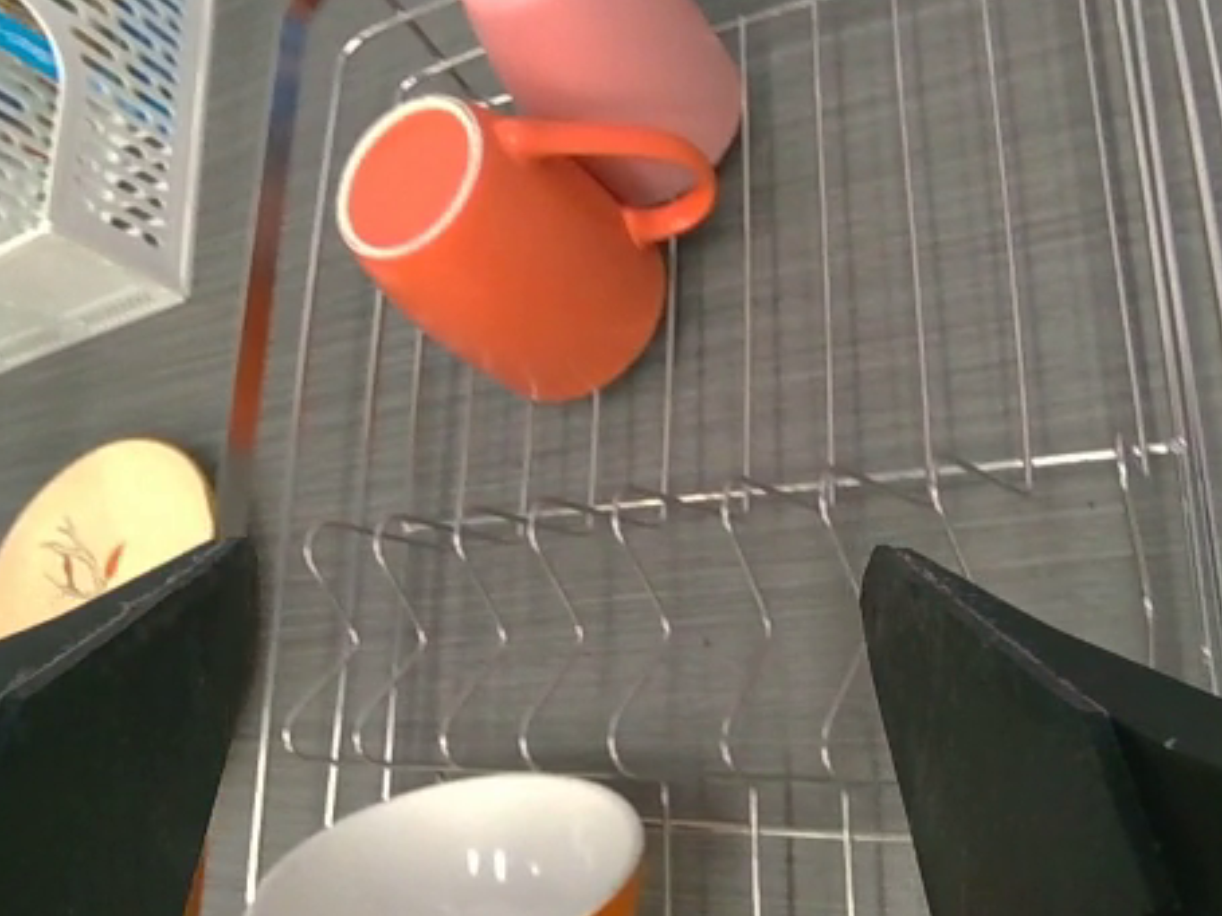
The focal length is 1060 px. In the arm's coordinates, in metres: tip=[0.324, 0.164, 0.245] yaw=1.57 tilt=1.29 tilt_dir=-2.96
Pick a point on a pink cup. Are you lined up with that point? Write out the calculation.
Pink cup: at (589, 30)
Going straight down, the gripper lands at: (937, 726)
Error right in the image ≈ -0.054 m
Error up in the image ≈ 0.204 m
Image right, in the arm's axes = (cos(yaw), sin(yaw)) = (cos(1.57), sin(1.57)) = (0.001, 1.000)
Image up, in the arm's axes = (-sin(yaw), cos(yaw)) = (-1.000, 0.001)
Move = error right × image right + error up × image up = -0.054 × (0.001, 1.000) + 0.204 × (-1.000, 0.001) = (-0.204, -0.054) m
Target = tip + move = (0.324, 0.164) + (-0.204, -0.054) = (0.120, 0.110) m
Length of the move = √((-0.204)² + (-0.054)²) = 0.211 m
Lined up (within 0.02 m)? 0.211 ≥ 0.02, so no
